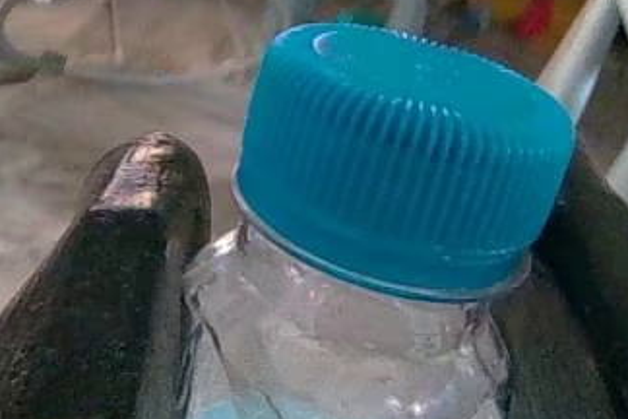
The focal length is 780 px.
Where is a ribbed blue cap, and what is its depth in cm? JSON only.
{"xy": [406, 161], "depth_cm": 6.3}
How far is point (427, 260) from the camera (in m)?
0.066
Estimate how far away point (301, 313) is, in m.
0.074
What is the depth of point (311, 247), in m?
0.068
